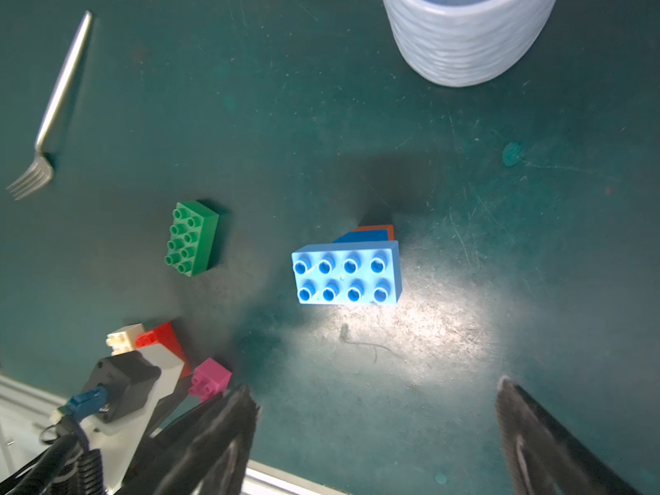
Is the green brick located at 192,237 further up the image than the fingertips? Yes
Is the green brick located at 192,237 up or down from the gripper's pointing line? Down
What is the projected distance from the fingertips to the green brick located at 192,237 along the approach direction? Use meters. 0.184 meters
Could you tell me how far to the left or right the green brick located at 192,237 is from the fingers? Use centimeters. Left by 17.6 centimeters
